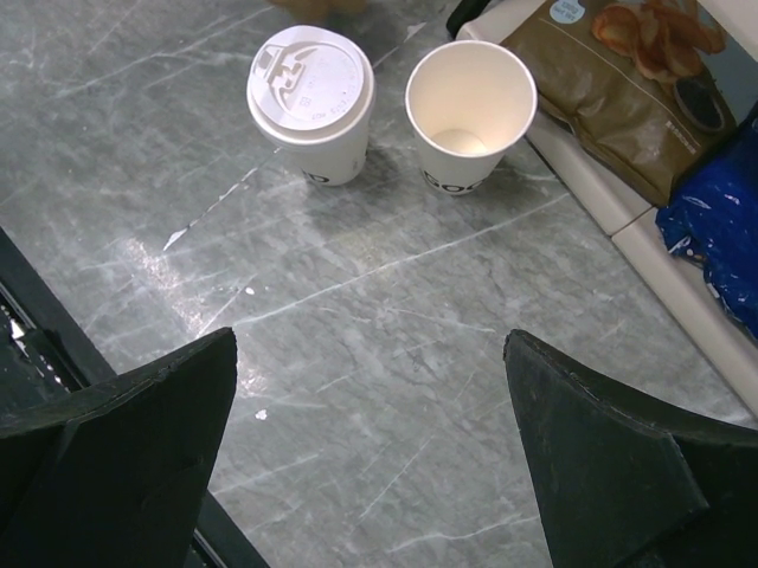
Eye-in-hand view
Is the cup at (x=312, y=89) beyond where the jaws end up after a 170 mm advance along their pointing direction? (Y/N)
Y
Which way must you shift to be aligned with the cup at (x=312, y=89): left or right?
left
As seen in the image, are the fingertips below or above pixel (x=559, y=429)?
above
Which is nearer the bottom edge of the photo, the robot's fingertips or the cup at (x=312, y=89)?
the robot's fingertips
